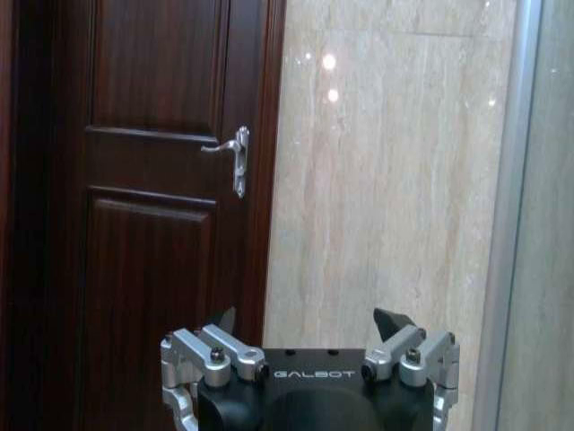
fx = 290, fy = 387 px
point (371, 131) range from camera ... 0.68 m.
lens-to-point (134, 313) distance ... 0.90 m.
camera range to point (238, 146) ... 0.82 m.
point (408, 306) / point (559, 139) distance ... 0.40 m.
